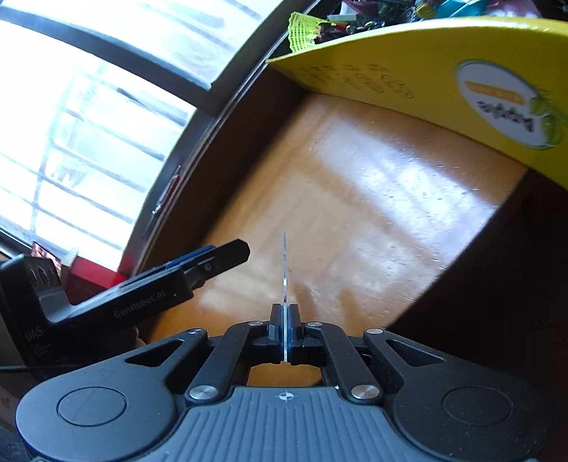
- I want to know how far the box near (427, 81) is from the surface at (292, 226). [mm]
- Close to 203 millimeters.
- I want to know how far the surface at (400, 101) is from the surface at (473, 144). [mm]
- Close to 71 millimeters.
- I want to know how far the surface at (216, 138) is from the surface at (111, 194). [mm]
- Close to 481 millimeters.
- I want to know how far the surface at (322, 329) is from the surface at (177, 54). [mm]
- Close to 626 millimeters.
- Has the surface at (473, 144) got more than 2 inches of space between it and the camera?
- Yes
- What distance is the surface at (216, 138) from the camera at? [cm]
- I'd estimate 47.7 centimeters.
